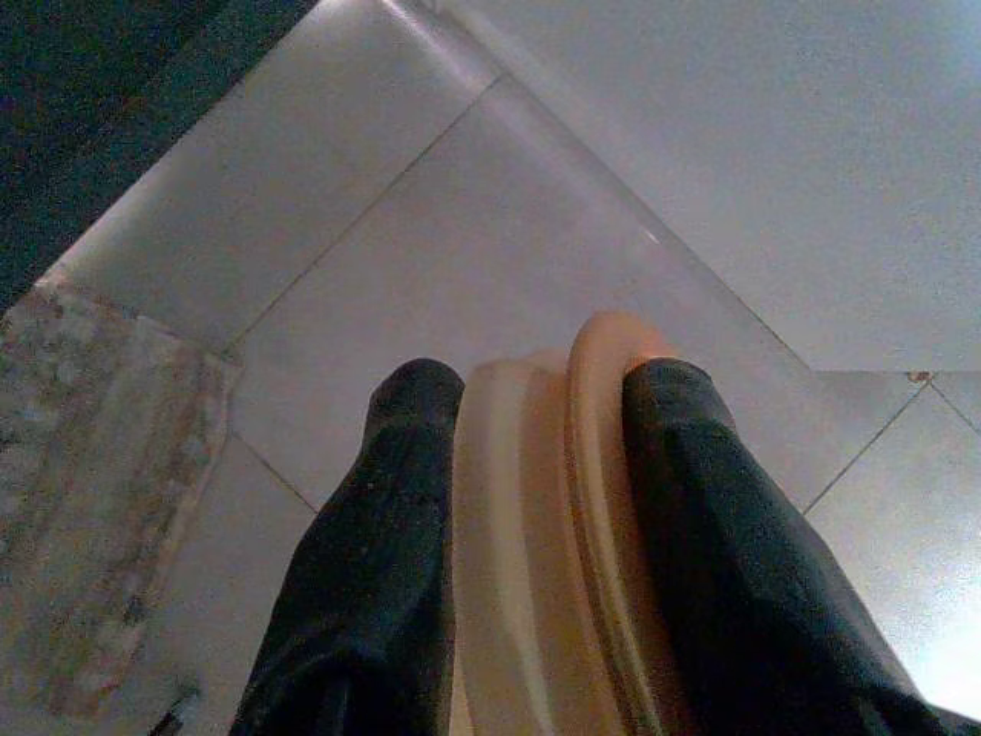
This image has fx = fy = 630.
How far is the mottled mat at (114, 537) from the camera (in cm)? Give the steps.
Actual span ≈ 41.3 cm
Edges: (114, 308), (114, 695)
Span in pixels = 695 − 308 = 387 px
Distance = focal length × actual span / span in pixels = 630 × 41.3 / 387 = 67.2 cm
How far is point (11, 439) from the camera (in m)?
0.662
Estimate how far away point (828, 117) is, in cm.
39.3
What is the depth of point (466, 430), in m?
0.076
